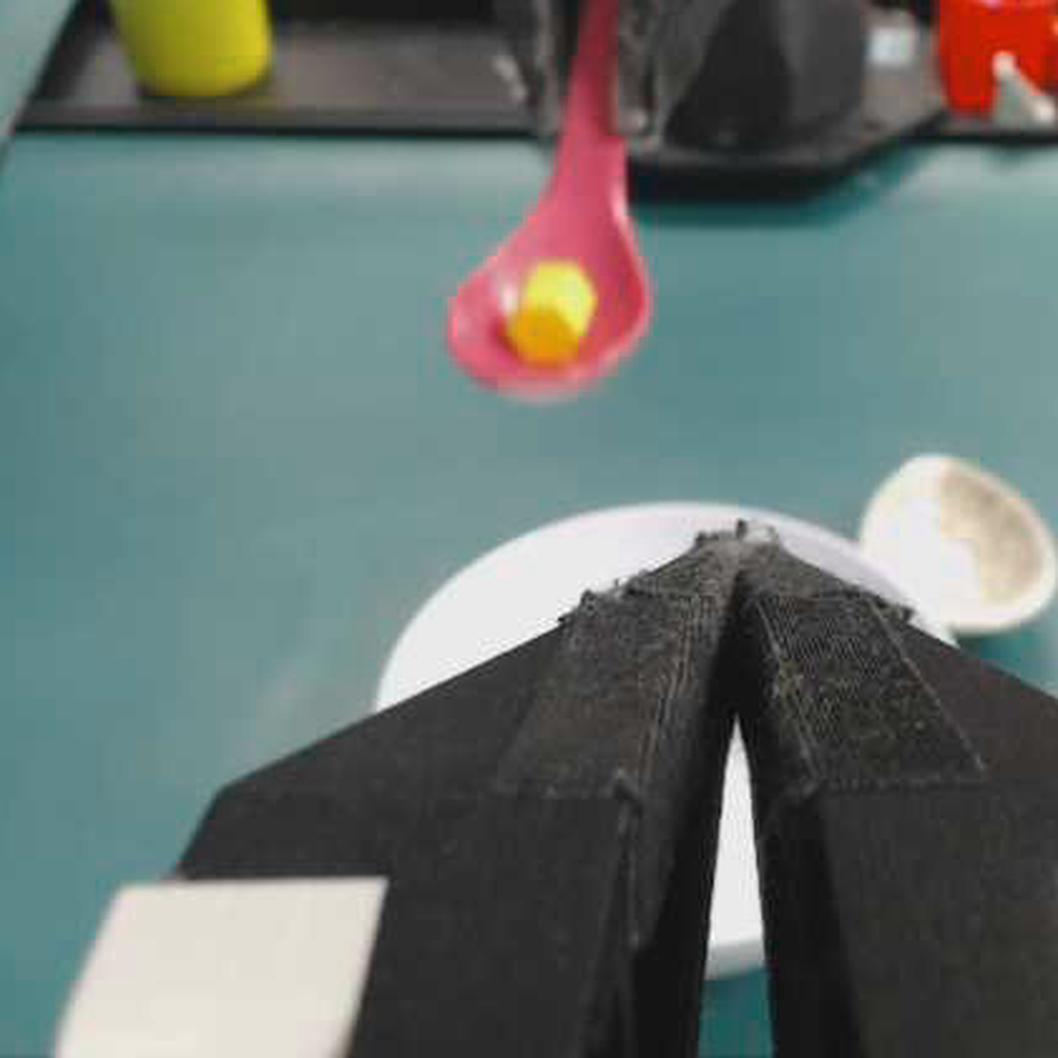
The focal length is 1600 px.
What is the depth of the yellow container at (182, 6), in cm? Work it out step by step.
Actual size ≈ 7.6 cm
Opposite edges: (114, 16), (267, 16)
Apparent size = 267 − 114 = 153 px
Depth = focal length × actual size ÷ apparent size = 1600 × 7.6 ÷ 153 = 79.5 cm
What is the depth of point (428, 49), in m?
0.898
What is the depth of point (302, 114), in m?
0.797
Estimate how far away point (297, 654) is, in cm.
51.9
